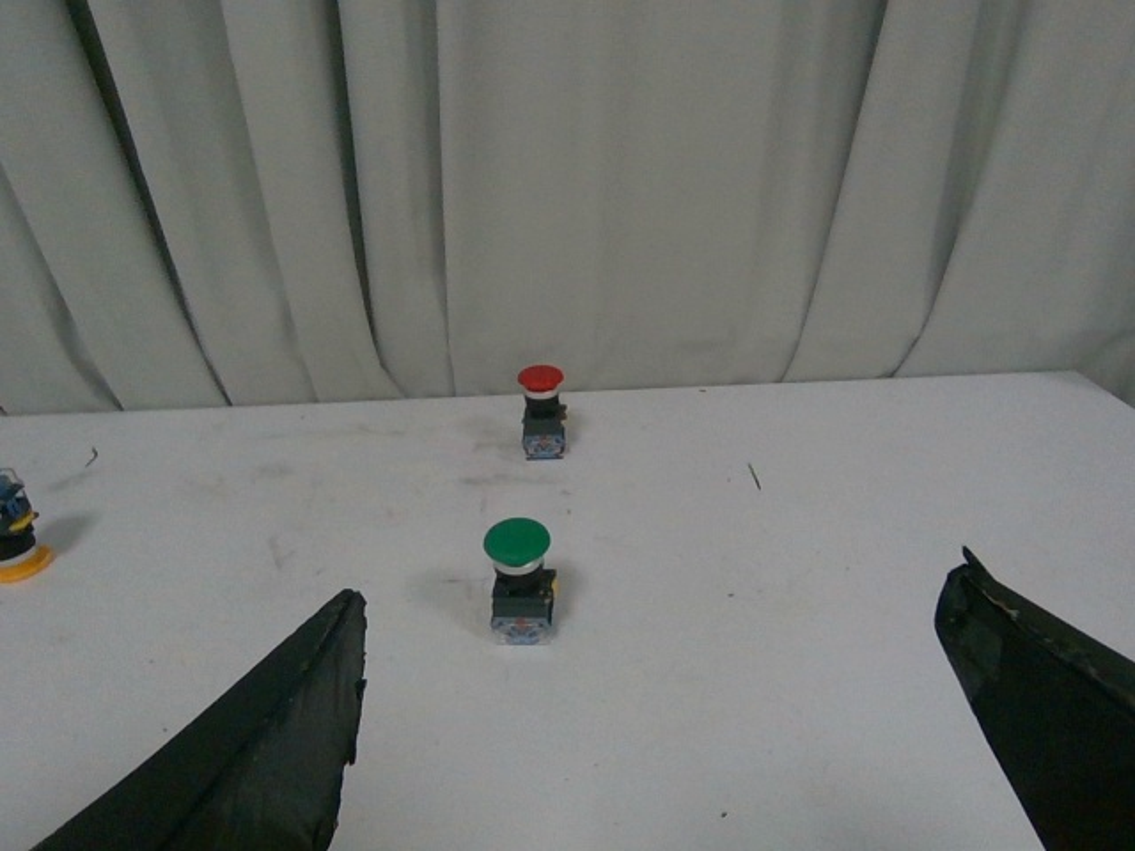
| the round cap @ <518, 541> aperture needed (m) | 0.036 |
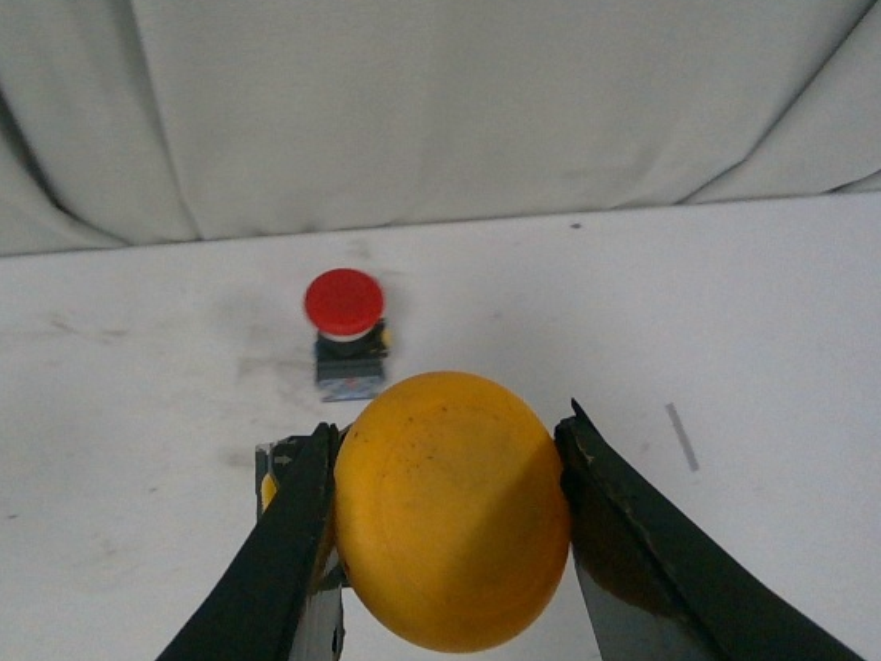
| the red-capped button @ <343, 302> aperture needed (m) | 0.036 |
